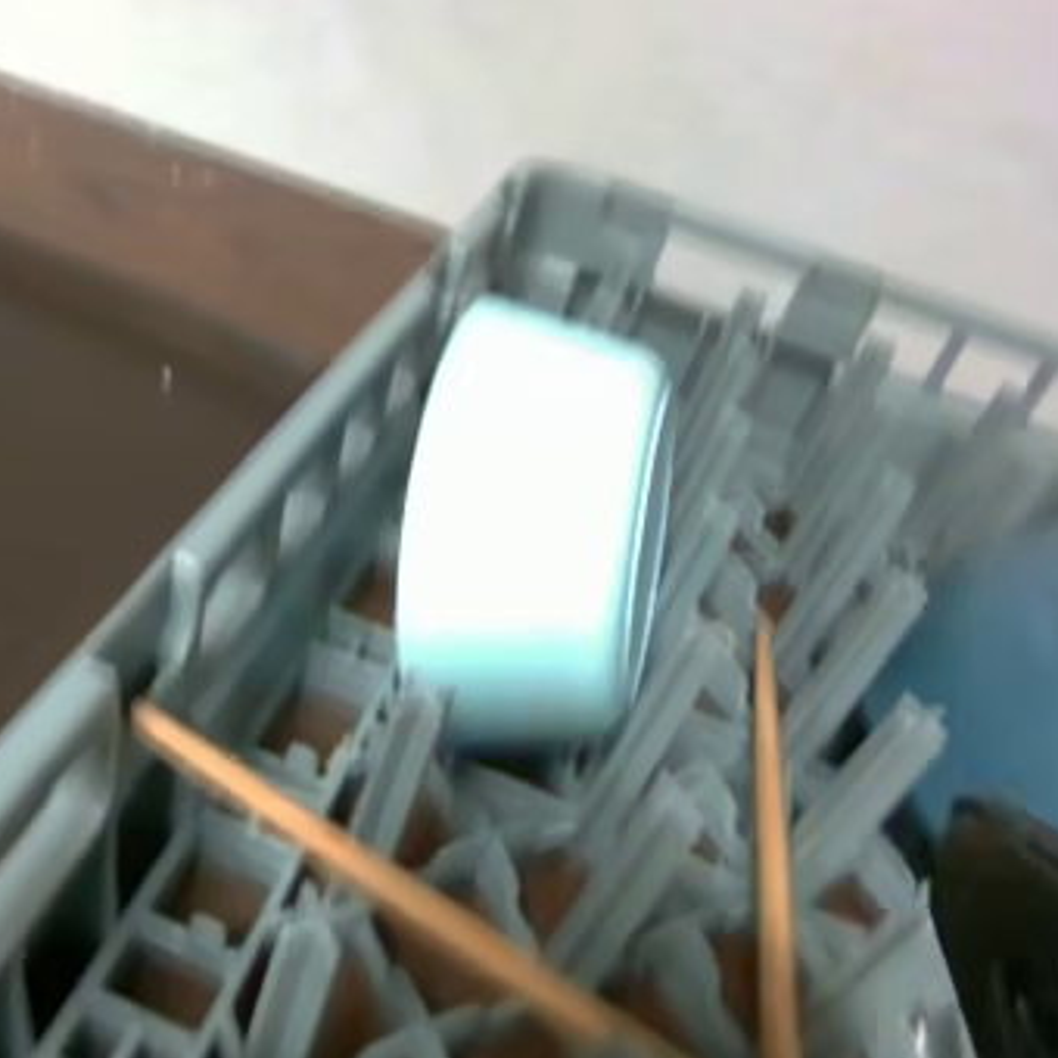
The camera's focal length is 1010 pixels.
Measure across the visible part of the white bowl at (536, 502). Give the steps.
True size ≈ 10.2 cm
Edges: (497, 744), (567, 324)
Size in pixels = √((567 - 497)² + (744 - 324)²) = 426 px
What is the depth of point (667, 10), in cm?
52.3
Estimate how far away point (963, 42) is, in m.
0.493
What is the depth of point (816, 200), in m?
0.549
